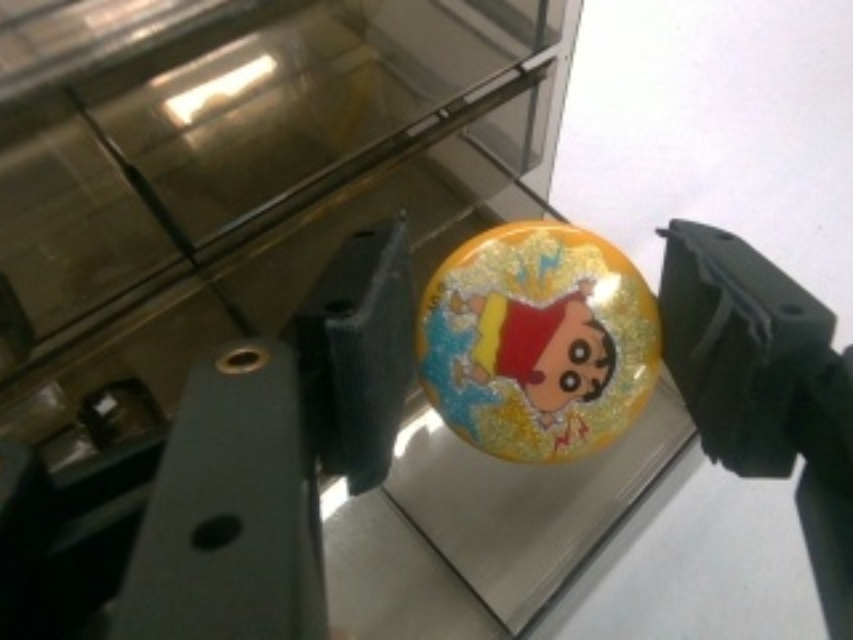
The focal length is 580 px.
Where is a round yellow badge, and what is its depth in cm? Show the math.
Position in the image: (539, 313)
Edges: (417, 342), (659, 342)
Size in pixels = 659 − 417 = 242 px
Physical size ≈ 4.5 cm
Distance = focal length × physical size / size in pixels = 580 × 4.5 / 242 = 10.8 cm
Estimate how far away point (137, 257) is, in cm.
7.8
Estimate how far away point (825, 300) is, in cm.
17.0
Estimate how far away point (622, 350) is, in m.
0.104
